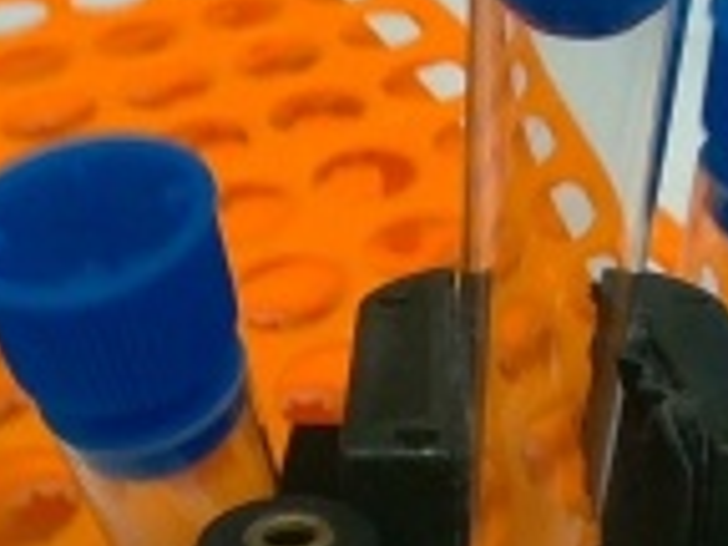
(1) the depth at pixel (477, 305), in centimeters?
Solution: 7 centimeters
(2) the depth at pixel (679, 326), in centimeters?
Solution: 8 centimeters
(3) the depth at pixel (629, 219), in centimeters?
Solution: 7 centimeters
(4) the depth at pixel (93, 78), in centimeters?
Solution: 22 centimeters
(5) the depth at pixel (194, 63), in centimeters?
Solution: 22 centimeters
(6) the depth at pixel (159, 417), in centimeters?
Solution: 6 centimeters
